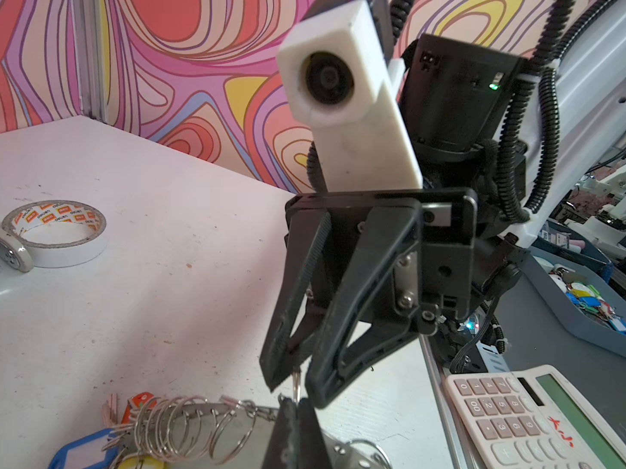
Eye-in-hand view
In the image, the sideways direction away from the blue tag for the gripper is right.
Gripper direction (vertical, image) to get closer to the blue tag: down.
